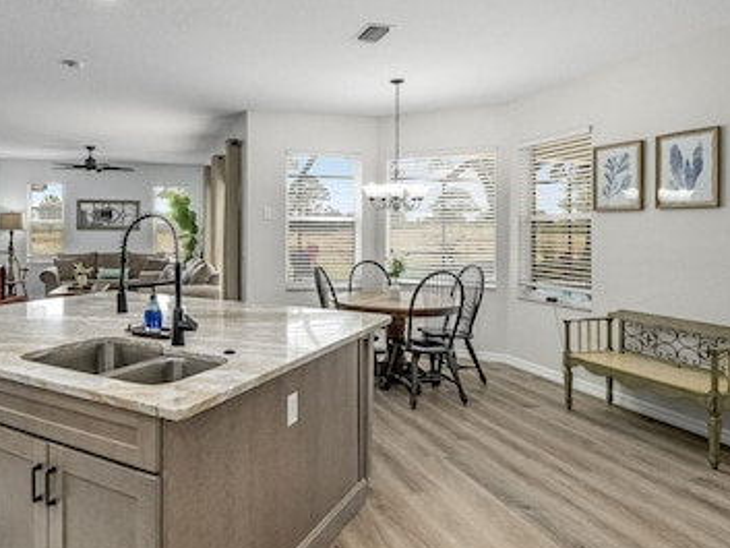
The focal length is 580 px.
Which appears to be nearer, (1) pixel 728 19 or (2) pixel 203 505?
(2) pixel 203 505

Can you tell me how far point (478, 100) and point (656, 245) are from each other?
210 centimetres

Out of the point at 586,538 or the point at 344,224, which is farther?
the point at 344,224

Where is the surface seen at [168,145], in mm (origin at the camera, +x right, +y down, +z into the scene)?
(-2962, -1926, 8141)

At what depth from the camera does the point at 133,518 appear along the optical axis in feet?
5.10

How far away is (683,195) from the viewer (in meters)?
4.16

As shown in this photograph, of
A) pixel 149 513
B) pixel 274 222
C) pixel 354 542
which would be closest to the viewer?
pixel 149 513

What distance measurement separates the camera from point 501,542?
106 inches

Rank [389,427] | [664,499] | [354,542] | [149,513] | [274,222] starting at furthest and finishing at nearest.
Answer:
[274,222], [389,427], [664,499], [354,542], [149,513]

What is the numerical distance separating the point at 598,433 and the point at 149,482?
3355mm

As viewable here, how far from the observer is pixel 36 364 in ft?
5.83

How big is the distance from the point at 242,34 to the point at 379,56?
1051 millimetres

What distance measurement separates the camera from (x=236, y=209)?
600cm

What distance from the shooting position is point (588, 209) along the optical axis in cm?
508

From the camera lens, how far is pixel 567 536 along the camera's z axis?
2.79m

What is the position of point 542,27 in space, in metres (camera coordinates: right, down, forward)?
(1.07, -1.53, 3.65)

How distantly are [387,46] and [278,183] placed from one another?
2371 mm

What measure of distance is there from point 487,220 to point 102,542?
194 inches

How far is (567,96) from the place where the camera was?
5.09 meters

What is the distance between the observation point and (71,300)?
3.29 metres

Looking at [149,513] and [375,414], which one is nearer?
[149,513]

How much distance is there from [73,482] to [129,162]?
9.54 metres

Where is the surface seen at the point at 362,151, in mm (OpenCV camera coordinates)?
(-56, -1337, 6217)
